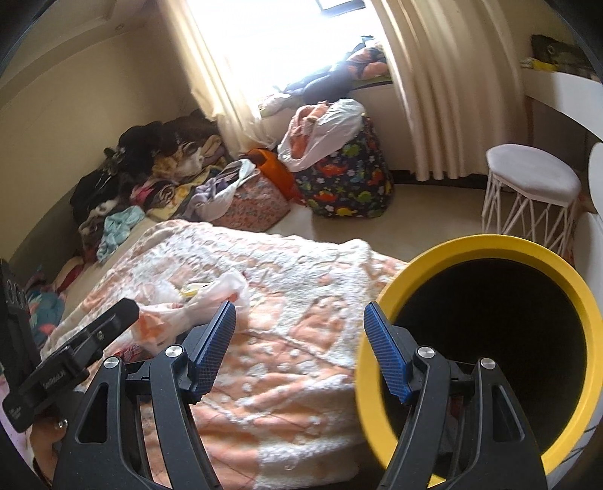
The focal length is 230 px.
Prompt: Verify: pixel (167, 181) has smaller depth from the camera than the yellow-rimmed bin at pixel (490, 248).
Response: No

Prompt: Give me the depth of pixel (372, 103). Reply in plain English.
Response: In camera coordinates, pixel (372, 103) has a depth of 1.050 metres.

